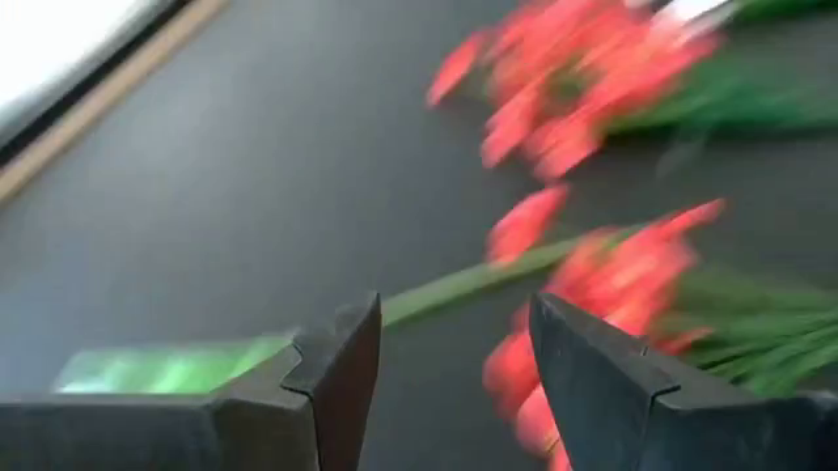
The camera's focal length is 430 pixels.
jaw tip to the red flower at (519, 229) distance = 10.7 centimeters
